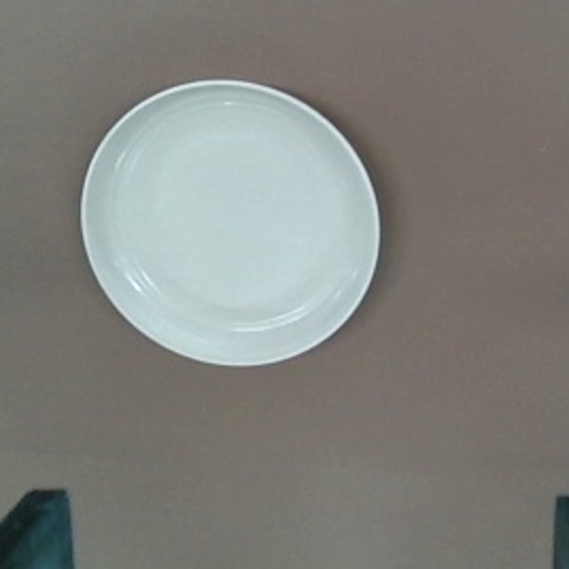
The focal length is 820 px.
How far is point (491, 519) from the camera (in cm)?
63.1
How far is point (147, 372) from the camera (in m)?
0.607
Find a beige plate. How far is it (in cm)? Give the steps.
Position in the image: (232, 221)
Edge pixels: (81, 223), (378, 223)
Size in pixels = 378 - 81 = 297 px
Actual size: about 19.9 cm
Depth = focal length * actual size / size in pixels = 820 * 19.9 / 297 = 54.9 cm
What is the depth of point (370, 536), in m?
0.641
